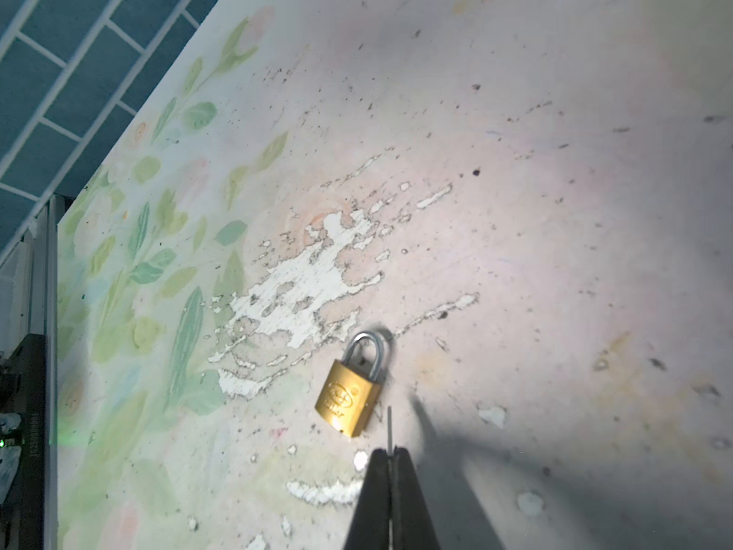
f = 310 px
### Does the camera see the spot at pixel (569, 167) at a greater distance than the spot at pixel (673, 497)?
yes

### How far is the spot at pixel (253, 131) from where the picture was taken, in meters? Digits only.
0.223

### I want to know how far the spot at pixel (337, 264) is from the camera. Give it in meters. Digits only.
0.147

### So how far away from us is the spot at pixel (574, 261) in this picture, in meters? Digits only.
0.096

### What's the camera's distance to the spot at pixel (688, 34), in meters? Digits only.
0.100

